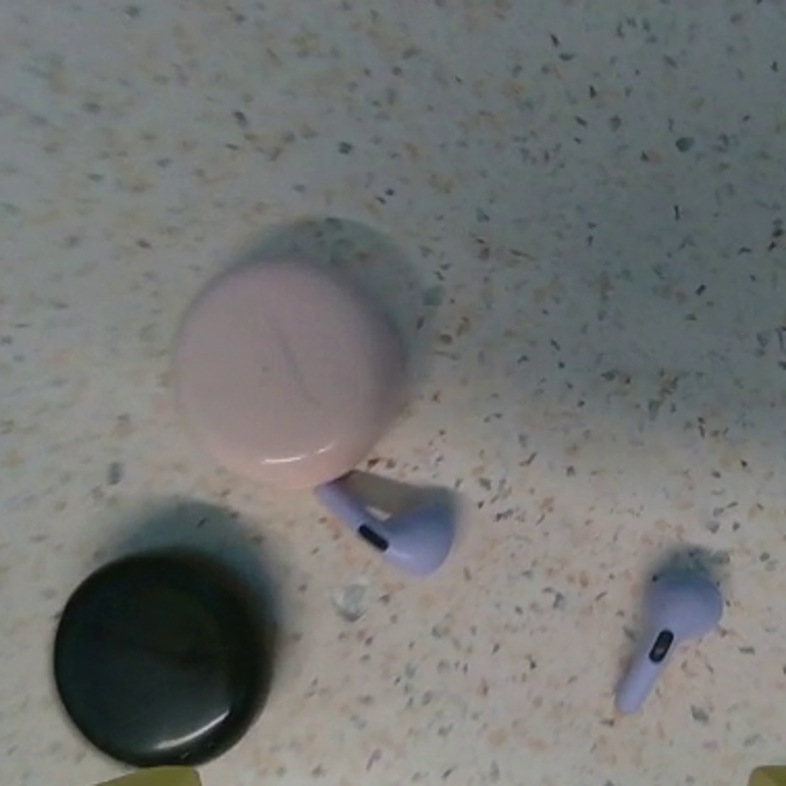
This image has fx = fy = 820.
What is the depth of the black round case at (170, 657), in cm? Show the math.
Actual span ≈ 4.6 cm
Endpoints: (52, 663), (268, 653)
Span in pixels = √((268 − 52)² + (663 − 653)²) = 216 px
Distance from the camera = focal length × actual span / span in pixels = 820 × 4.6 / 216 = 17.5 cm
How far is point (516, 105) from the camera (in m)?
0.18
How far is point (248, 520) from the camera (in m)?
0.19
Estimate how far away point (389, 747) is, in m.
0.19
